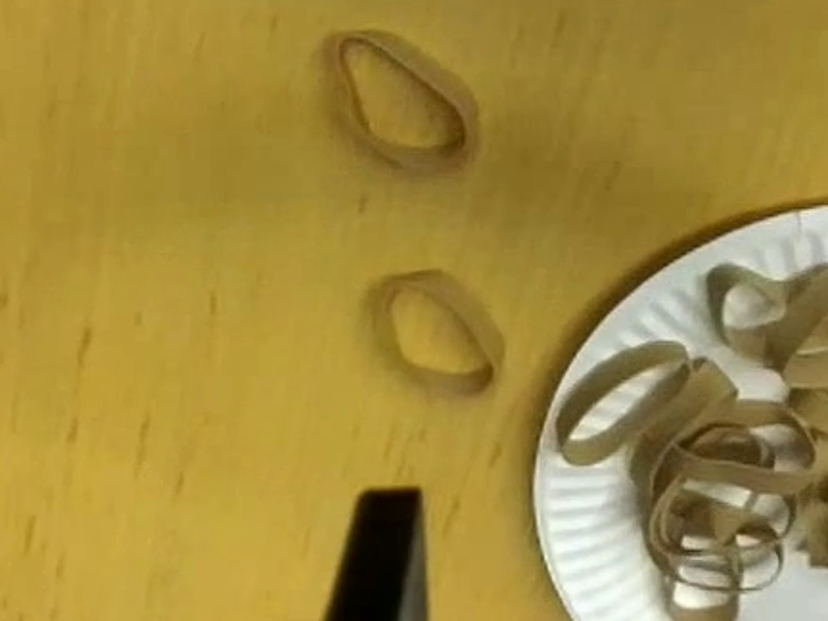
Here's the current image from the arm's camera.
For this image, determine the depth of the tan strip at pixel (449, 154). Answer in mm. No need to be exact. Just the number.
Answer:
445
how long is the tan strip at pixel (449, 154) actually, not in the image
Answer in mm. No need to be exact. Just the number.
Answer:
55
